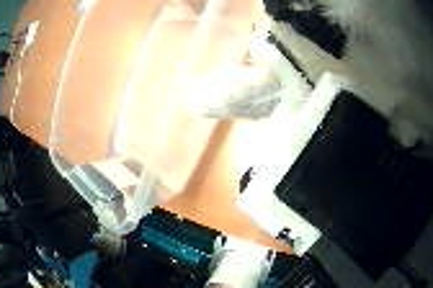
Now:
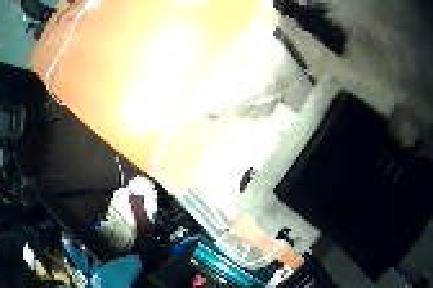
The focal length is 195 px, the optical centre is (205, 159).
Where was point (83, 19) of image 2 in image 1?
[27, 54]
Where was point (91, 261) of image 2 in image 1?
[65, 265]
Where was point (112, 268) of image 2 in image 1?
[78, 267]
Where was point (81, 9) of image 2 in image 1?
[23, 46]
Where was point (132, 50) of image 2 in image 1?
[58, 66]
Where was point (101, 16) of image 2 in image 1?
[37, 46]
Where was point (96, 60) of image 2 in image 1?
[38, 86]
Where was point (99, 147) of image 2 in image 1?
hidden
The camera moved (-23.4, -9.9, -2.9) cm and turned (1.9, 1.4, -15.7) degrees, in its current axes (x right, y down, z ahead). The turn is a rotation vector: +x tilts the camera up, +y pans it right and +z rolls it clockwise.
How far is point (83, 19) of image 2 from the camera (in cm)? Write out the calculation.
Same point in image 1: (27, 54)
Lens distortion: too large to triangulate
Estimated depth ≈ 95.9 cm
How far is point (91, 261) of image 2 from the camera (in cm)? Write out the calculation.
Same point in image 1: (65, 265)
Lens distortion: too large to triangulate
Estimated depth ≈ 59.4 cm
